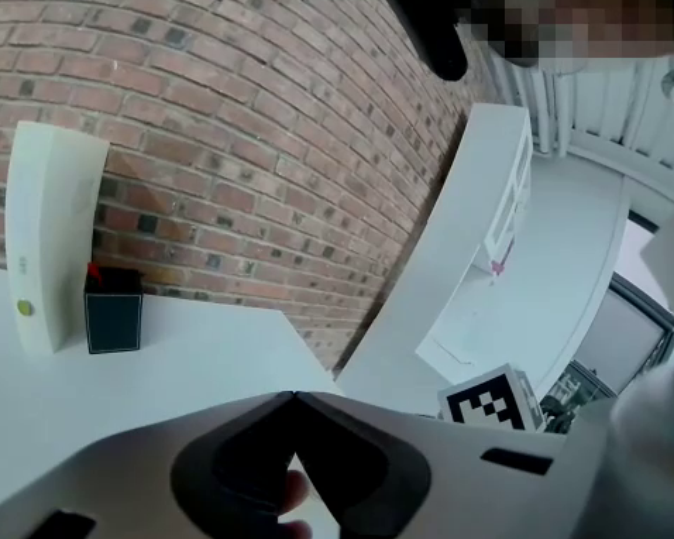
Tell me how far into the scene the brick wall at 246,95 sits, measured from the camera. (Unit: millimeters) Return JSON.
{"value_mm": 377}

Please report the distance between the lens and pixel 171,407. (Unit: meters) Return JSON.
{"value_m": 0.209}

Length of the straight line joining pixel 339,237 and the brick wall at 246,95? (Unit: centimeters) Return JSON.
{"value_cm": 49.5}

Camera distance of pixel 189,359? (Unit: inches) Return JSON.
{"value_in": 12.1}

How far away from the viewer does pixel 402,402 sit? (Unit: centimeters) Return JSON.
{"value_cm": 82.1}

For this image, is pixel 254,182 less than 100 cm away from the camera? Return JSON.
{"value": true}

